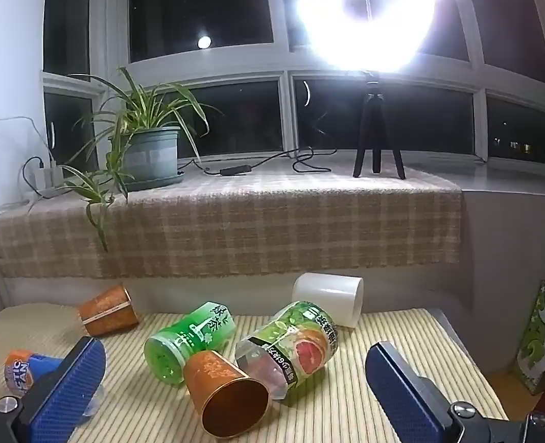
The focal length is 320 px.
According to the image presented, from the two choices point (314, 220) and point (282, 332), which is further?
point (314, 220)

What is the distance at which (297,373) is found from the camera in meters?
0.292

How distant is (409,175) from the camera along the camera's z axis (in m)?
0.569

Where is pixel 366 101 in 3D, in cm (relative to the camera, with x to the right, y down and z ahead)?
(17.9, -22.1, 53.8)

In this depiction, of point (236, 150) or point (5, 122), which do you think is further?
point (236, 150)

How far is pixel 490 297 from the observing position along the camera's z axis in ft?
1.721

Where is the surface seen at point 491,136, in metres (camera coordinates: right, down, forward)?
(1.104, -0.435, 1.254)

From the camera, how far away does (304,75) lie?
3.818ft

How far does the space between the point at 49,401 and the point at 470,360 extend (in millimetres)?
446

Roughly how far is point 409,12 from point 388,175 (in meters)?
0.319

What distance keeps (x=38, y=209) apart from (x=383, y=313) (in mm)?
664

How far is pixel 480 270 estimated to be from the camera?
0.507 metres

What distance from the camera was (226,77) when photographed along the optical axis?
1163mm

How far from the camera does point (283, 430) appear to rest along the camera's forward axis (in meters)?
0.265

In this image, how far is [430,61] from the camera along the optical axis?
111.5cm

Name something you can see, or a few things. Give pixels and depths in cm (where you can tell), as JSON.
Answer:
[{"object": "white cup", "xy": [328, 305]}, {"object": "potted plant", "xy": [149, 153], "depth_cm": 57.3}, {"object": "window sill", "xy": [231, 225]}, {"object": "green cup", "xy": [190, 342], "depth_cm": 33.8}, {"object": "fruit label", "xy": [292, 350], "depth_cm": 29.7}, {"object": "orange cup", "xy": [228, 391]}]

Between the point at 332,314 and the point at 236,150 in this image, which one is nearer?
the point at 332,314

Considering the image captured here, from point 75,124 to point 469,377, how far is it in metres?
1.338
